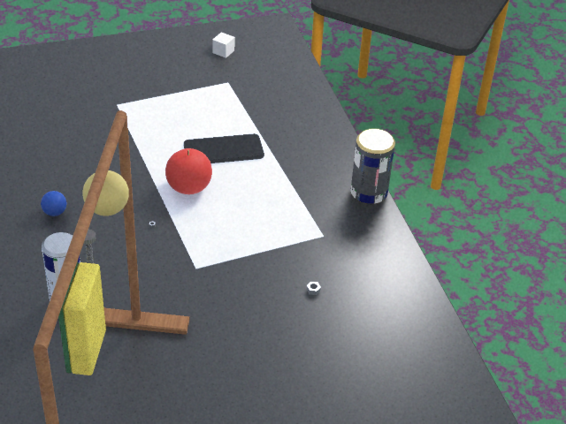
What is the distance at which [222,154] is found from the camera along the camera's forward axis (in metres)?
1.944

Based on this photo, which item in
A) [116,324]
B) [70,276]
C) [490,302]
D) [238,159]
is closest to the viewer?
[70,276]

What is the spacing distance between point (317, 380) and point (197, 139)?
0.589m

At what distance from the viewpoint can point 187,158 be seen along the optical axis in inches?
71.91

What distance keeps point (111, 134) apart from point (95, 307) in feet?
0.820

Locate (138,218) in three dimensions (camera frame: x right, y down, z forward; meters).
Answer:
(-0.247, 0.011, 1.821)

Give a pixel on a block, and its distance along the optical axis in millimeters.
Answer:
(223, 45), 2173 millimeters

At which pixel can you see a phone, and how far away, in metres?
[228,147], 1.958 metres

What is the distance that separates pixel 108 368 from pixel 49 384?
46.7cm

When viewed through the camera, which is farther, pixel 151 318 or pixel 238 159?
pixel 238 159

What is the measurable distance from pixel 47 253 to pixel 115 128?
30.8cm

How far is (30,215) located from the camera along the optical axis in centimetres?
181.6

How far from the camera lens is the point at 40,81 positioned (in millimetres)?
2100

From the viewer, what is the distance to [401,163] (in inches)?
116.51

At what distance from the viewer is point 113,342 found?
63.62 inches

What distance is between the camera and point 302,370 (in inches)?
62.66

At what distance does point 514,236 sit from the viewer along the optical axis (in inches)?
108.70

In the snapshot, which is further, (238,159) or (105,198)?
(238,159)

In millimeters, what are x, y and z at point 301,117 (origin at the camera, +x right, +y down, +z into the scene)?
(35, -181, 2050)
